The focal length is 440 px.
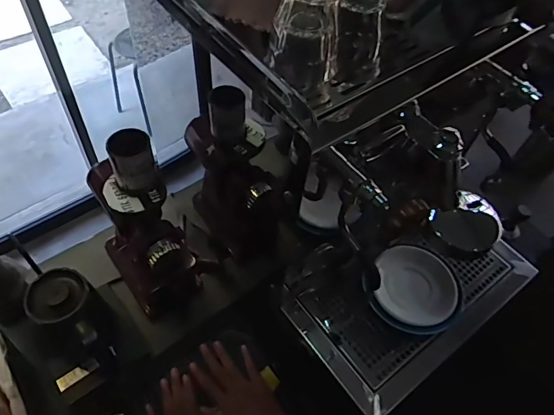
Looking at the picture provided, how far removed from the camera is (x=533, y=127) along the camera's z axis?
101.2 cm

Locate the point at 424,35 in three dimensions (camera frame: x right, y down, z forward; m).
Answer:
(0.177, -0.207, 0.528)

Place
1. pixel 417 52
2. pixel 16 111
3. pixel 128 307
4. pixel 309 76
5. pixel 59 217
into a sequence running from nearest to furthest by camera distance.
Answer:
pixel 309 76 → pixel 417 52 → pixel 128 307 → pixel 59 217 → pixel 16 111

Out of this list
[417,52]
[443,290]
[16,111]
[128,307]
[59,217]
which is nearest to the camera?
[417,52]

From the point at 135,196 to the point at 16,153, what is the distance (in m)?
1.885

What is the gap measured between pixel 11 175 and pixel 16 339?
1691 mm

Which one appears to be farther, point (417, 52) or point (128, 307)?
point (128, 307)

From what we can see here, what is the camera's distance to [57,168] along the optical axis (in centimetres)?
223.7

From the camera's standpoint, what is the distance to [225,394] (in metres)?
0.733

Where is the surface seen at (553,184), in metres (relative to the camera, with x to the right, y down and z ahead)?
(0.704, -0.059, 1.139)

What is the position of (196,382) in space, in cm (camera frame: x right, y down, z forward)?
(-13.5, 29.3, 74.1)

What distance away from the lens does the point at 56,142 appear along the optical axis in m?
2.249

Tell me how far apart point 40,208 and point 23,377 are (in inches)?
55.71

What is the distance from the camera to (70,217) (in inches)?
68.94

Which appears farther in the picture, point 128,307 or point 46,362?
point 128,307

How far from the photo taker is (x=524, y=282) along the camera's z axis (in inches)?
30.25

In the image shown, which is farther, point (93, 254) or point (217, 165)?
point (93, 254)

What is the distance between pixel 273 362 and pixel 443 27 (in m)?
0.639

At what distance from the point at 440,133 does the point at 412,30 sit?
132mm

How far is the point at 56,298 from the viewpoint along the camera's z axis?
0.637 metres

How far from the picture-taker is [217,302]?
858 mm

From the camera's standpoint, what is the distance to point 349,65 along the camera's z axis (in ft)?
1.587

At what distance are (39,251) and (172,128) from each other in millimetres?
1043
